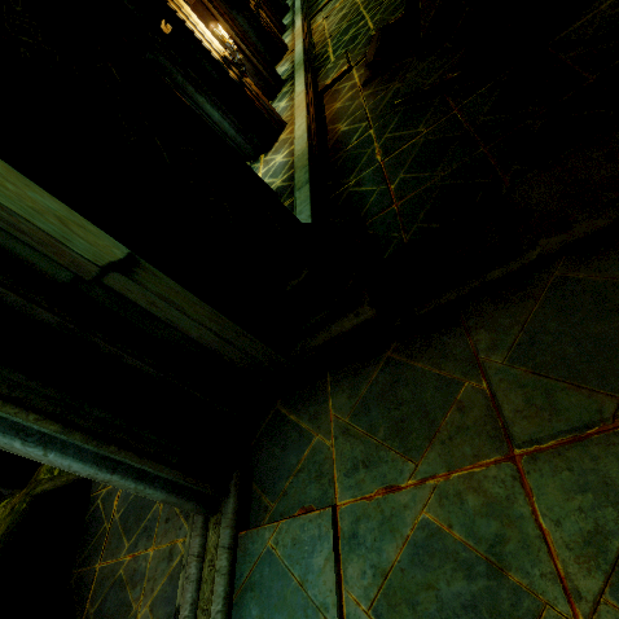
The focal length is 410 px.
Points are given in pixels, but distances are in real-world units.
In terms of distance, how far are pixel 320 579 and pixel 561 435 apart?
152cm

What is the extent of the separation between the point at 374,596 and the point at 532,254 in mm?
2105

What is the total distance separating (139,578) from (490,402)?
3.96 metres

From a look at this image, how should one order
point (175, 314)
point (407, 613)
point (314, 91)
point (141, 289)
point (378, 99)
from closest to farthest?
point (407, 613), point (141, 289), point (175, 314), point (378, 99), point (314, 91)

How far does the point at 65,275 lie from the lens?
2468 millimetres

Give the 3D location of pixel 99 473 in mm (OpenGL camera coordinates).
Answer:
(-1327, -1031, -2587)

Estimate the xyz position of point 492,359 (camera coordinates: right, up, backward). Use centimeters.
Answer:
(106, -29, -245)

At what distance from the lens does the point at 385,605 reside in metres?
2.14

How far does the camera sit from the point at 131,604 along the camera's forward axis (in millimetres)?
4060

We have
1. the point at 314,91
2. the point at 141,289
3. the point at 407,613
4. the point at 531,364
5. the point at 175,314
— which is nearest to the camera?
the point at 407,613

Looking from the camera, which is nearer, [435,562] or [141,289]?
[435,562]

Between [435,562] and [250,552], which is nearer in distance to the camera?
[435,562]

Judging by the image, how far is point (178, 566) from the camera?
12.9 ft

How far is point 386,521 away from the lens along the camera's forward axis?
2370 millimetres

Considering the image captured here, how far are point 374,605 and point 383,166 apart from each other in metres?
5.25

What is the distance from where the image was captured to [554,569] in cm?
181

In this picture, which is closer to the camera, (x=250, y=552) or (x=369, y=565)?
(x=369, y=565)

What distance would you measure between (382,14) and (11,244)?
32.6 feet

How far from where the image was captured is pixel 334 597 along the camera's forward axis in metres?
2.29

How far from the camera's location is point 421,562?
214 centimetres

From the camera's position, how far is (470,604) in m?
1.93

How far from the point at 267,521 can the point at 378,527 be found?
0.92 meters

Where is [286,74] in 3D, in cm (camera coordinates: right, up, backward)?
(-64, 659, -1147)
